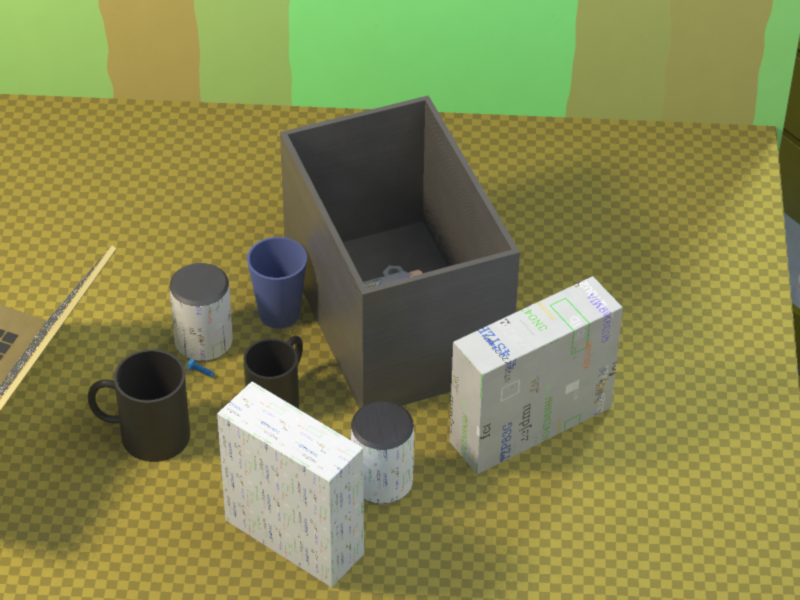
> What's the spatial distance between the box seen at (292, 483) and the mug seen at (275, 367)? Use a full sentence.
The distance separating the box seen at (292, 483) and the mug seen at (275, 367) is roughly 0.30 m.
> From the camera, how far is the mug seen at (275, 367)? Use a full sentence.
Along the camera's viewing axis, the mug seen at (275, 367) is 2.83 m out.
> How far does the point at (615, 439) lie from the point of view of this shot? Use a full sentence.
The camera sees the point at (615, 439) at a depth of 2.80 m.
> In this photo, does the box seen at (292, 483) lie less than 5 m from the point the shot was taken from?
yes
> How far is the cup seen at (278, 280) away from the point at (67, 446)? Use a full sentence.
Measured point to point, the cup seen at (278, 280) and the point at (67, 446) are 0.33 m apart.
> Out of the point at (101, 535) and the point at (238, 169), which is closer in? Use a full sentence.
In the depth comparison of the point at (101, 535) and the point at (238, 169), the closer one is the point at (101, 535).
